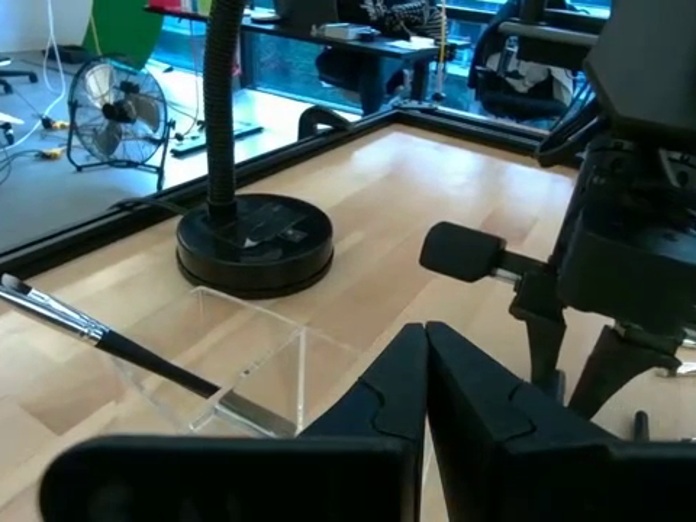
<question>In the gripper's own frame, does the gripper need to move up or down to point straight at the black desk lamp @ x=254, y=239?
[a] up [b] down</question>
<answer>b</answer>
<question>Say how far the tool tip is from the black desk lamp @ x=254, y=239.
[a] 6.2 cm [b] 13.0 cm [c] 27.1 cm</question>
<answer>c</answer>
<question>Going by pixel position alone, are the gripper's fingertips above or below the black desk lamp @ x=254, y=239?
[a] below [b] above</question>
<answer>a</answer>
